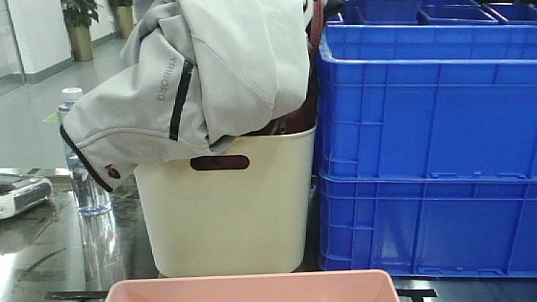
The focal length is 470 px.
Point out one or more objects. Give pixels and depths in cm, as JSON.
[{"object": "cream plastic basket", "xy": [254, 220], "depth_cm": 66.3}, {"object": "silver handheld device", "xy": [11, 193], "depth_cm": 84.2}, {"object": "clear water bottle", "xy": [89, 204], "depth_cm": 89.0}, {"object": "grey jacket", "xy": [209, 59], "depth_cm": 48.4}, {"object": "dark red garment", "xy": [304, 119], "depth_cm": 63.9}]
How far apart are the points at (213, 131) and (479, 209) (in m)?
0.398
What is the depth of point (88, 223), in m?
0.888
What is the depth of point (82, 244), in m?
0.820
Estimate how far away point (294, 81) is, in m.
0.539
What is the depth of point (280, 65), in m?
0.538
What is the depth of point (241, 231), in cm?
66.7
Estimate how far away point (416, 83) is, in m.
0.594
